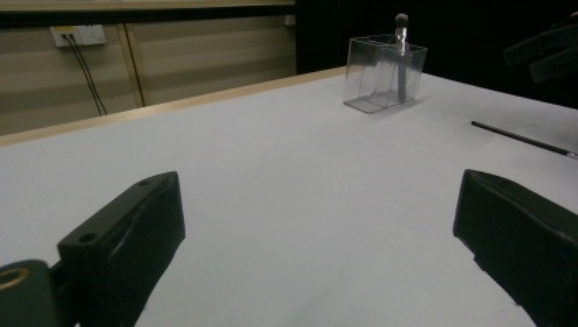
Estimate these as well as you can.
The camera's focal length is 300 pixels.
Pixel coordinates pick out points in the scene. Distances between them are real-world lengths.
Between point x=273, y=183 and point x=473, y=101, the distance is 42 centimetres.
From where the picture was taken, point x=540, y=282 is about 6 centimetres away.
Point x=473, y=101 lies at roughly 51 centimetres from the camera.
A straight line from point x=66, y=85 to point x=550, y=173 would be 151 centimetres long.
